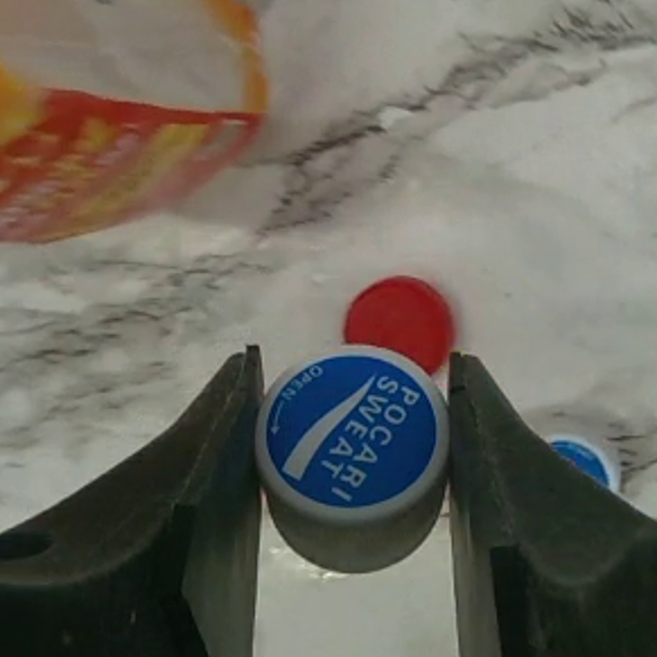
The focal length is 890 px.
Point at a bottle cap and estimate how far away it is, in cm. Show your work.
Pixel: (403, 314)
Endpoints: (356, 300), (455, 338)
Size in pixels = √((455 − 356)² + (338 − 300)²) = 106 px
Physical size ≈ 3.1 cm
Distance from the camera = focal length × physical size ÷ size in pixels = 890 × 3.1 ÷ 106 = 26.0 cm
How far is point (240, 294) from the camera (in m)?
0.28
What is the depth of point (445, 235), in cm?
26.1
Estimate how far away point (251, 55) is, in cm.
23.8
